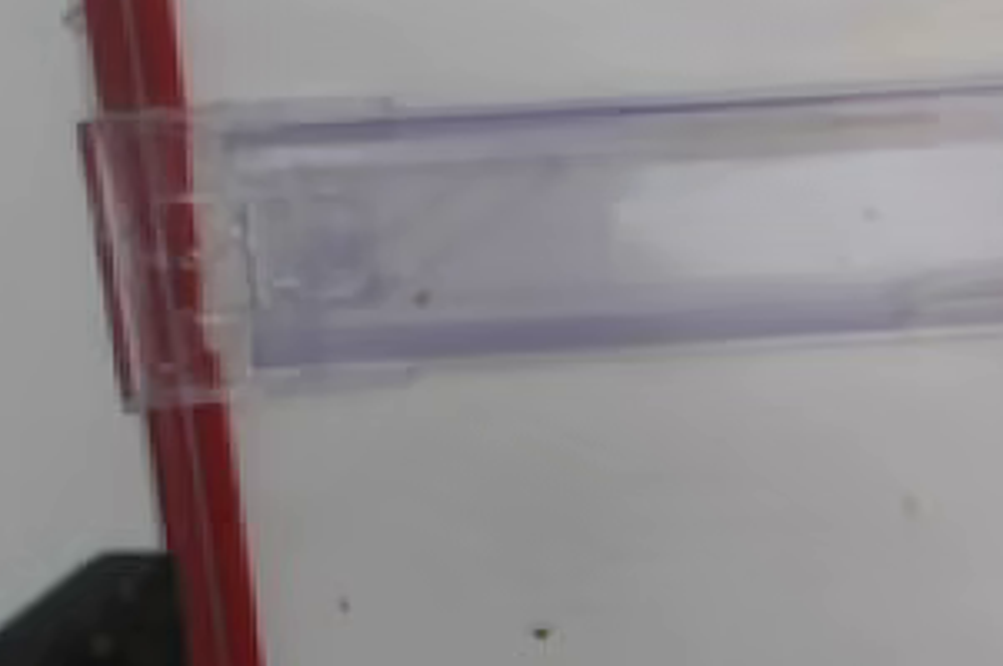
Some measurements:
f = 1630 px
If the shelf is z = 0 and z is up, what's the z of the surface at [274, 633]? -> 0.0 cm
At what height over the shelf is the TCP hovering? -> 9.8 cm
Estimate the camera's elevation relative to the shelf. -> 20.2 cm
